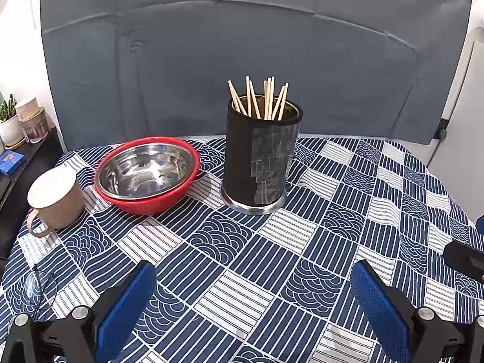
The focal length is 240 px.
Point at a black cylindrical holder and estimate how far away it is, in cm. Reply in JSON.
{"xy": [260, 146], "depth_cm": 31.3}
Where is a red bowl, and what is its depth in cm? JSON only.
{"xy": [159, 203], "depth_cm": 33.2}
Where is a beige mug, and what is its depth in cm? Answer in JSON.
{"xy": [55, 196], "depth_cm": 27.7}
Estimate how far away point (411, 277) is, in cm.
31.6
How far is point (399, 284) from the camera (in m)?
0.304
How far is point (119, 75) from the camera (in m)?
0.399
